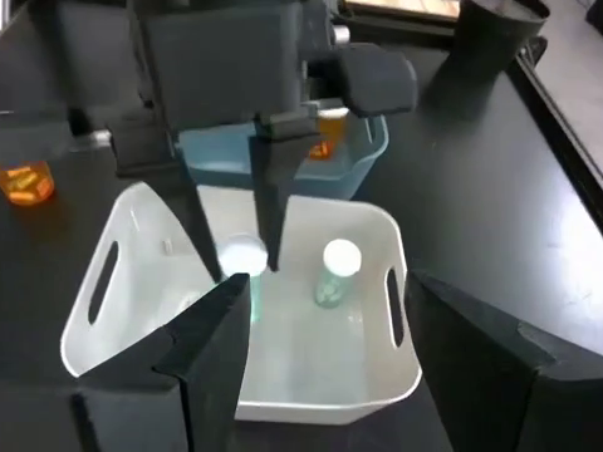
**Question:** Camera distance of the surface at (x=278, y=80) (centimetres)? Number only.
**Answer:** 12.0

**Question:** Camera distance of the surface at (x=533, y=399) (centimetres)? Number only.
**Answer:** 5.8

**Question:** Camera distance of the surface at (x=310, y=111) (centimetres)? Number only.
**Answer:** 18.2

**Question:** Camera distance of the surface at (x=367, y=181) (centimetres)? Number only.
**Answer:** 42.3

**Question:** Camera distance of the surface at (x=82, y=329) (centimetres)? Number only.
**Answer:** 22.7

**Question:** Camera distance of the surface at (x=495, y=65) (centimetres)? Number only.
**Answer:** 57.3

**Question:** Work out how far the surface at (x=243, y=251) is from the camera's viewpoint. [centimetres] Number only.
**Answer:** 20.9

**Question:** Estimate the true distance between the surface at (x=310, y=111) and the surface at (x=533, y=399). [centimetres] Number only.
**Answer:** 14.8

